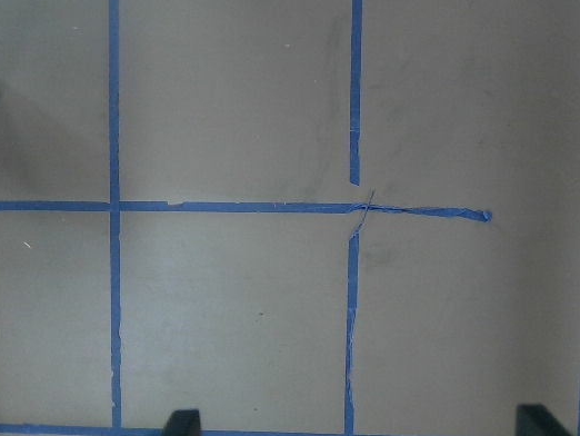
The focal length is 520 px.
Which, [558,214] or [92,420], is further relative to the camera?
[92,420]

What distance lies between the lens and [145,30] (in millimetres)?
533

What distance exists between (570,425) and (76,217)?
22.06 inches

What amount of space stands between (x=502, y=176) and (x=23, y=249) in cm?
50.1

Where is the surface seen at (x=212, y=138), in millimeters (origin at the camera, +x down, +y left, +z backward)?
(-80, 78, -530)

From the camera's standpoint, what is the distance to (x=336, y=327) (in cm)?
53.3

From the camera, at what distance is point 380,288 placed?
1.731 feet

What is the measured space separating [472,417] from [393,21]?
1.366ft

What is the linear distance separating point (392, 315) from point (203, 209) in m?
0.223

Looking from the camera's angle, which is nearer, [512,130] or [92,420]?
[512,130]

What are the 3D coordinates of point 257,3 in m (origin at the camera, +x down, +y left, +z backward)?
(-0.213, 0.032, -0.523)

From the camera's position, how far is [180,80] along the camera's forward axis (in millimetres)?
531

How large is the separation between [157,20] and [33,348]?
36.3 cm

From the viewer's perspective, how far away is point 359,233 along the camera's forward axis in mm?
525

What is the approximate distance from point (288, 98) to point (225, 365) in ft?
0.932

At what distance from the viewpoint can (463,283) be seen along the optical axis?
0.523m

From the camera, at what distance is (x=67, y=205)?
0.544 meters

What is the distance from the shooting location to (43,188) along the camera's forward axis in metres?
0.547

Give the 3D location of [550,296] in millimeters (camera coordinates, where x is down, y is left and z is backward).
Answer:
(81, -269, -518)

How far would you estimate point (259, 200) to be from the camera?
1.733ft
